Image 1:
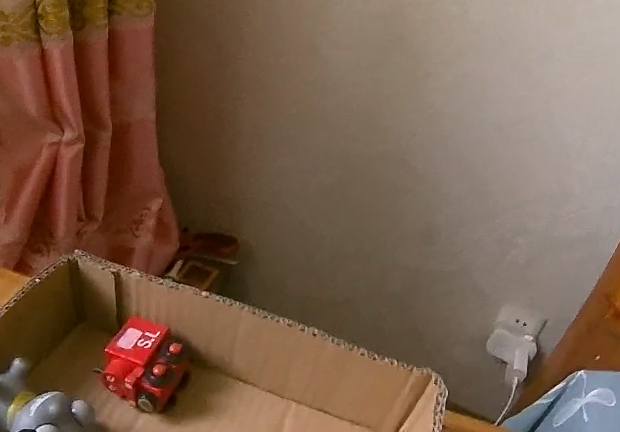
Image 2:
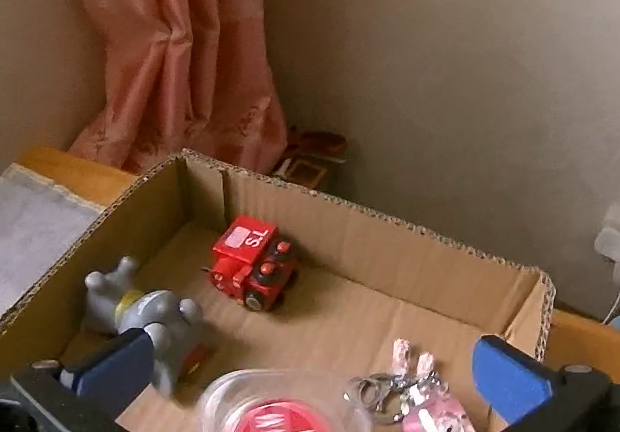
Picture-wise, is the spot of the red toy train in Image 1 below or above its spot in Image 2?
below
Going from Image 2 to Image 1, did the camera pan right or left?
right
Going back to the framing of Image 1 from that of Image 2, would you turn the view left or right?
right
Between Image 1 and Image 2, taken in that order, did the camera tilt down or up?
down
